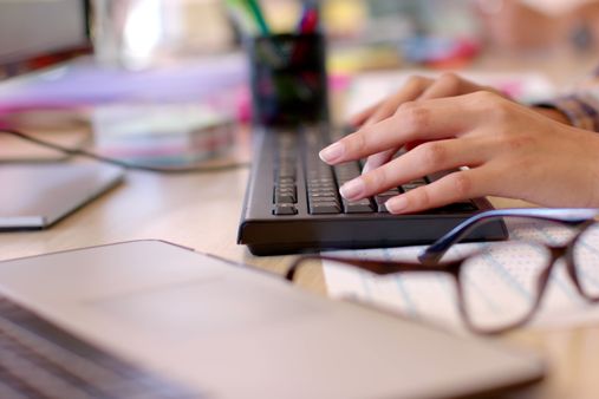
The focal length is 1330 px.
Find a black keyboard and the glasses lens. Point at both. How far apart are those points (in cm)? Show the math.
Black keyboard: pixel (319, 205), depth ≈ 78.6 cm
Glasses lens: pixel (502, 282), depth ≈ 69.4 cm
Difference in the image plane ≈ 10.7 cm
Depth difference = 78.6 - 69.4 = 9.2 cm
Total distance = sqrt(difference in the image plane^2 + depth difference^2) = sqrt(10.7^2 + 9.2^2) = 14.1 cm
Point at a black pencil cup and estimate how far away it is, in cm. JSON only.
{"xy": [288, 79], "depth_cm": 126.4}
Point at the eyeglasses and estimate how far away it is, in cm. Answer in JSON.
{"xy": [523, 262], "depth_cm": 72.5}
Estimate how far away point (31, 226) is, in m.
0.86
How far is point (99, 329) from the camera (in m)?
0.62
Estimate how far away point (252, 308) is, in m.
0.63
